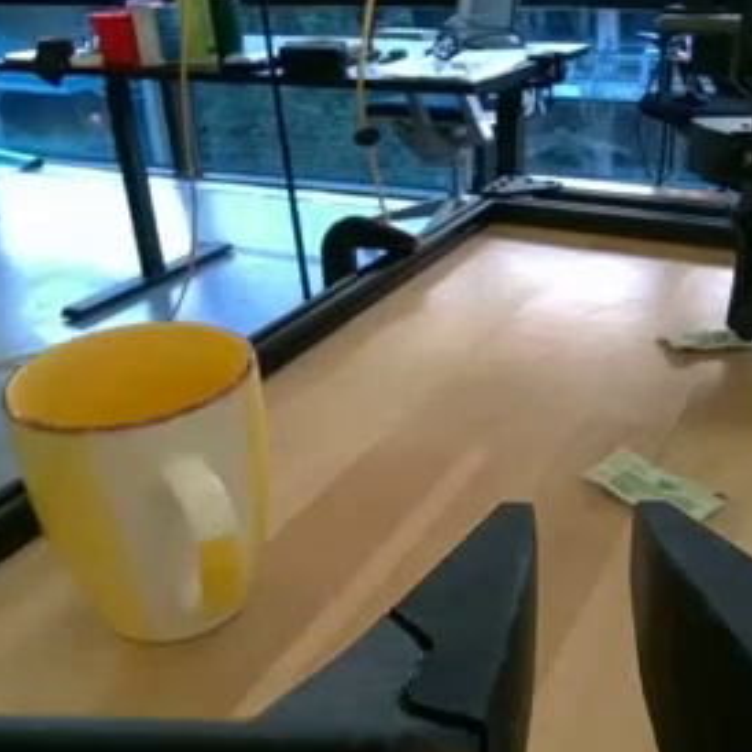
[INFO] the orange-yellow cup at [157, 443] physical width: 7.9 cm
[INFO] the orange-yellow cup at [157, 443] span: 11.7 cm
